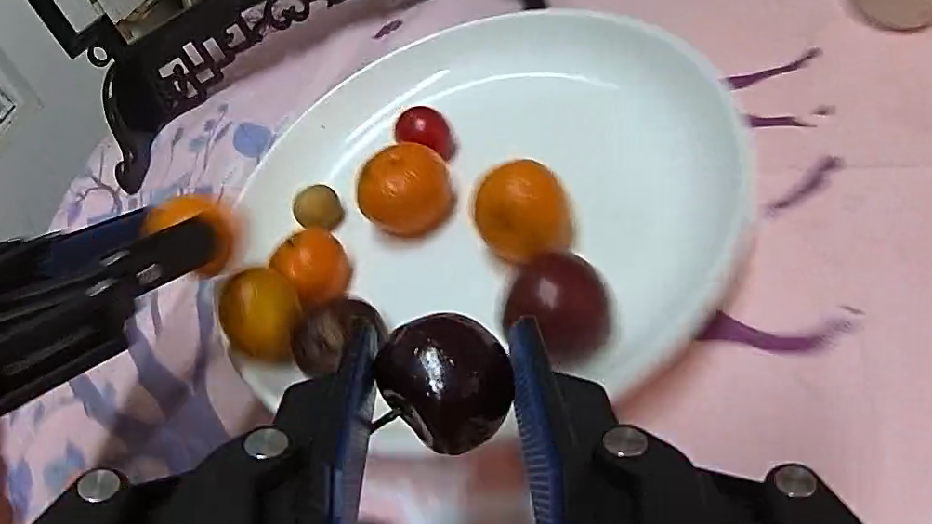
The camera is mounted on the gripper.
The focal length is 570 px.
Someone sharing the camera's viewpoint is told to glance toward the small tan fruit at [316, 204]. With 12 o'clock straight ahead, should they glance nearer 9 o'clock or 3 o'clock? 9 o'clock
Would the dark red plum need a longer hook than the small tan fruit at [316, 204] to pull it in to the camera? No
